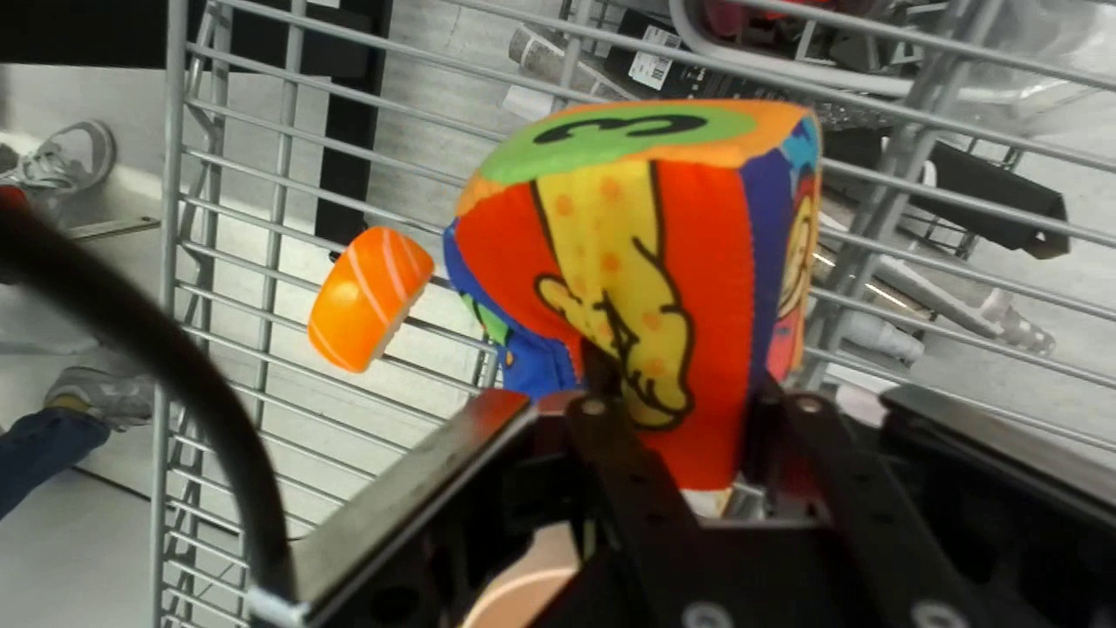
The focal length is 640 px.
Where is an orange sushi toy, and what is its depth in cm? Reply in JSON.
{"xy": [370, 298], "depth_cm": 22.7}
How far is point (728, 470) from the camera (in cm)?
13.2
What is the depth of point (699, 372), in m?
0.13
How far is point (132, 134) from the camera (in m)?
1.15
